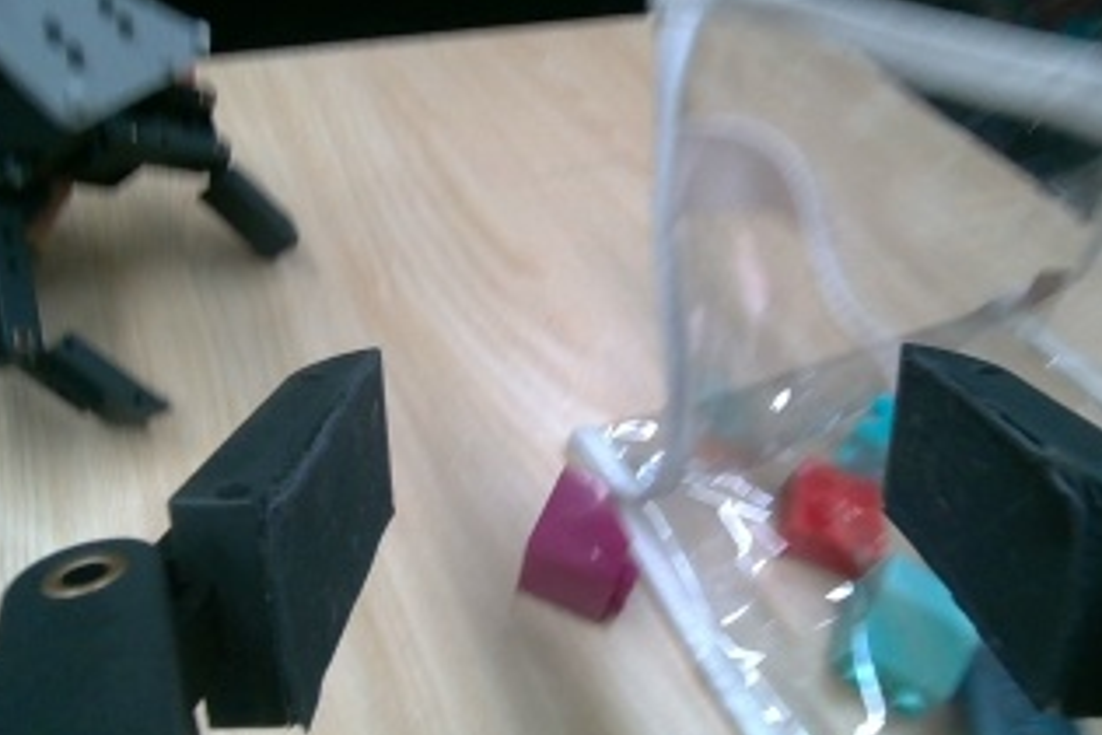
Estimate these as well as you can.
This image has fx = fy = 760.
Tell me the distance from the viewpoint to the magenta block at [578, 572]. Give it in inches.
9 inches
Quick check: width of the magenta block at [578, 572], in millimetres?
32 millimetres
